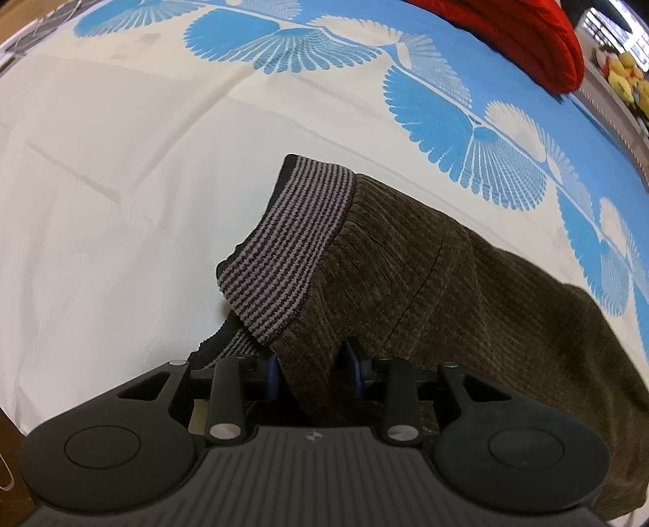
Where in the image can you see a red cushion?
[527, 37]

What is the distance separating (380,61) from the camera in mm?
328

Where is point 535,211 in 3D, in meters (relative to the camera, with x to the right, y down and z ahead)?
(0.280, -0.077, 0.304)

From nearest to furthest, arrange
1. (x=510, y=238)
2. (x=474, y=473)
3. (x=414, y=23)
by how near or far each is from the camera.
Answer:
(x=474, y=473) → (x=510, y=238) → (x=414, y=23)

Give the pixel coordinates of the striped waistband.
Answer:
(283, 243)

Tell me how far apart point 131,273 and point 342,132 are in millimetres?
216

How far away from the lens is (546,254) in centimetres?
28.4

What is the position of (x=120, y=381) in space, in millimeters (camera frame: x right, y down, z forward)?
(-124, 70, 153)

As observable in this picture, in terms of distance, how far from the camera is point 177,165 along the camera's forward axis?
0.213 metres

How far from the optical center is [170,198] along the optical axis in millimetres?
202

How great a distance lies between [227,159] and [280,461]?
0.223 meters

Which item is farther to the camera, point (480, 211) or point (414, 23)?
point (414, 23)

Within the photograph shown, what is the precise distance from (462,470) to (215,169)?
9.32 inches

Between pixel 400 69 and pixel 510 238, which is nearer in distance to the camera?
pixel 510 238

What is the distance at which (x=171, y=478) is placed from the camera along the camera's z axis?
0.142 feet

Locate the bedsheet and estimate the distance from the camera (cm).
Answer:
(121,182), 19.8 cm

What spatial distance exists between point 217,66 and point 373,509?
36.8 centimetres

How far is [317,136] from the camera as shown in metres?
0.252

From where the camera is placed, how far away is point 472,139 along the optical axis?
0.317 metres

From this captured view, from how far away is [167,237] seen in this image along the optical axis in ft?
0.631
